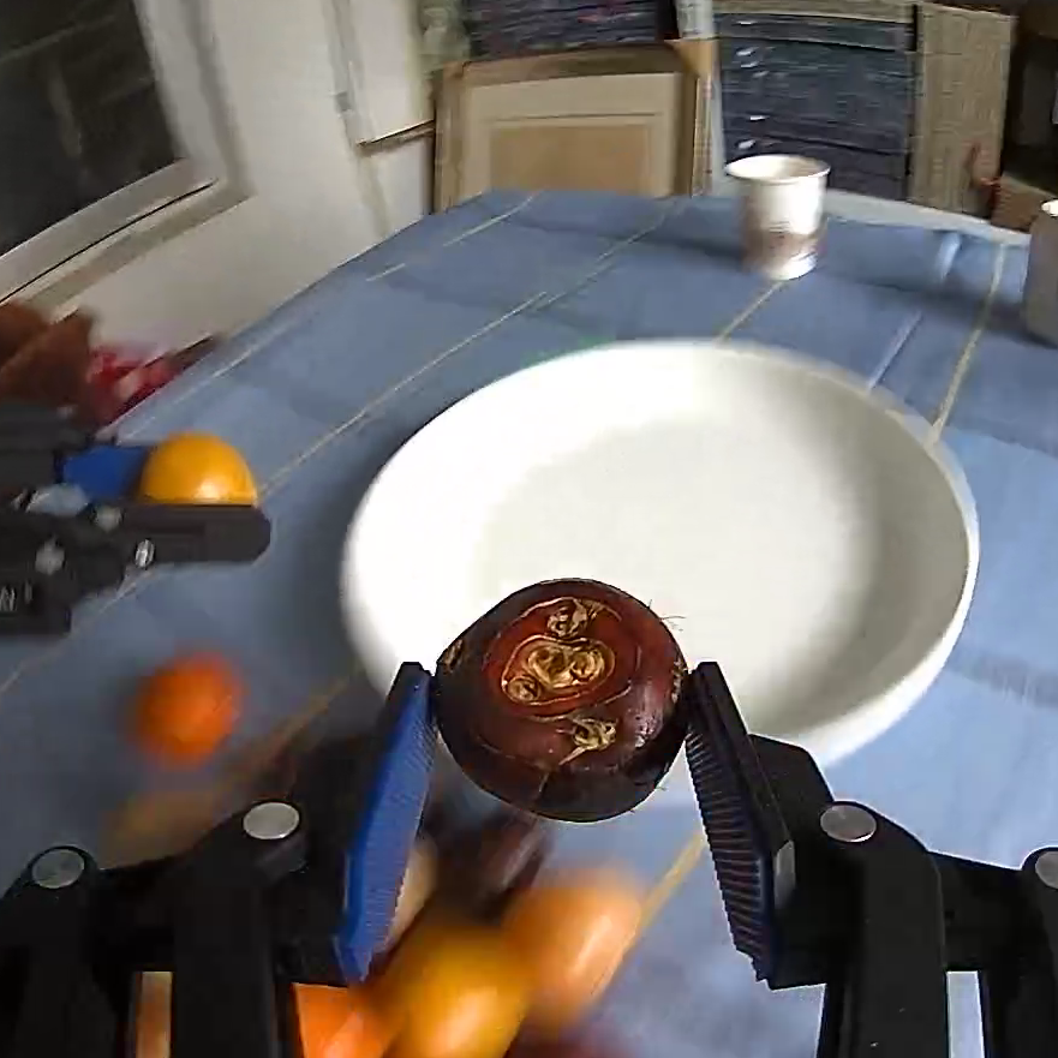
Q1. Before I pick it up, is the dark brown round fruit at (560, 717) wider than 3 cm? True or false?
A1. True

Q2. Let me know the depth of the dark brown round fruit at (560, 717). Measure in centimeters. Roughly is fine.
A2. 11 cm

